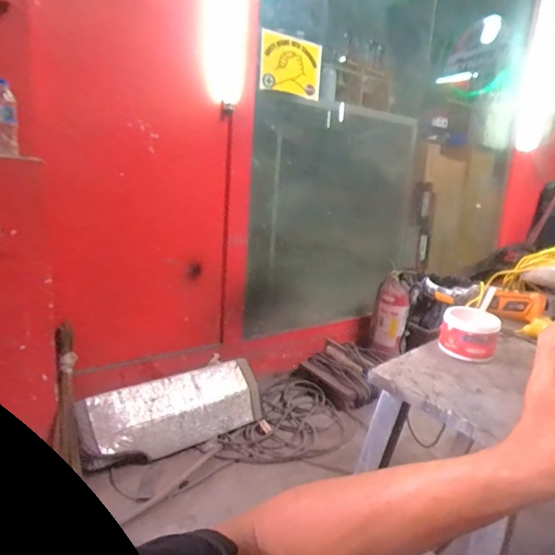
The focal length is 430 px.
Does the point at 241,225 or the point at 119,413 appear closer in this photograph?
the point at 119,413

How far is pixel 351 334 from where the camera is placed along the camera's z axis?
203.4 centimetres

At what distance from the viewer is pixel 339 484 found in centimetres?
36.4

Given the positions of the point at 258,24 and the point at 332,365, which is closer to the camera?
the point at 258,24

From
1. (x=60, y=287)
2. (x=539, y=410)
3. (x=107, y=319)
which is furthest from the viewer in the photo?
(x=107, y=319)

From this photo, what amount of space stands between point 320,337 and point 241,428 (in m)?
0.609

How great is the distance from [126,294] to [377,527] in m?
1.298

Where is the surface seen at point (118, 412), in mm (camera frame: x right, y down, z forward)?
(-482, 409, 1312)

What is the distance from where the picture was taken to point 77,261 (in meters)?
1.286

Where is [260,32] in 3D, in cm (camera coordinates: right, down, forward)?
(-6.0, -85.0, 149.8)

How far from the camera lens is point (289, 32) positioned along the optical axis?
1.793 metres

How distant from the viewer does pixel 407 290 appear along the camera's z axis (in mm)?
1916

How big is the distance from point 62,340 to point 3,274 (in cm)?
27.5

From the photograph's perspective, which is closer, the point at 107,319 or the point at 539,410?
the point at 539,410

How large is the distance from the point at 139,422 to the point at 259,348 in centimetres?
58.9

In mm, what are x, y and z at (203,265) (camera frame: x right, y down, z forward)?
(-274, -45, 1594)

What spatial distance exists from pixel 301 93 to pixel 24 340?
1.306m

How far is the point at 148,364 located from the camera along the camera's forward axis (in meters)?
1.489

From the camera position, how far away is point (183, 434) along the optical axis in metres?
1.392

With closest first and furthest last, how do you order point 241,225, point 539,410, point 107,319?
point 539,410
point 107,319
point 241,225

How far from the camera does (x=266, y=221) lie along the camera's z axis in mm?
1721

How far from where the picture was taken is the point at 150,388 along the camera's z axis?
1397 mm

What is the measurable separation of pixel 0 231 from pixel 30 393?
0.445 metres
